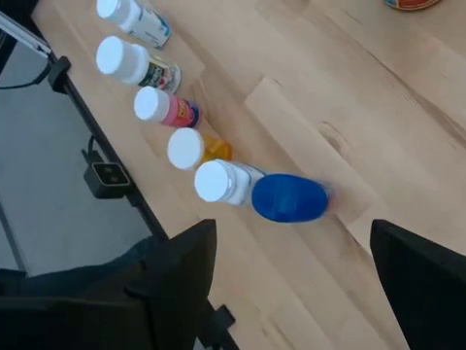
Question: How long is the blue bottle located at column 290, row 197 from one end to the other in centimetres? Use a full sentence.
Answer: The physical length of the blue bottle located at column 290, row 197 comes to roughly 6.5 cm.

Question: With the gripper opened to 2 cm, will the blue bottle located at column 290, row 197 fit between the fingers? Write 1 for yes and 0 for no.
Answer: 0

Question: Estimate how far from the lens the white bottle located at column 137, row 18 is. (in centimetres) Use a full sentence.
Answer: The white bottle located at column 137, row 18 appears at a camera distance of 39.3 cm.

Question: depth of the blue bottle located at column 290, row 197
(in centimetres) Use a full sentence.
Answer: The blue bottle located at column 290, row 197 sits 25.8 cm from the camera.

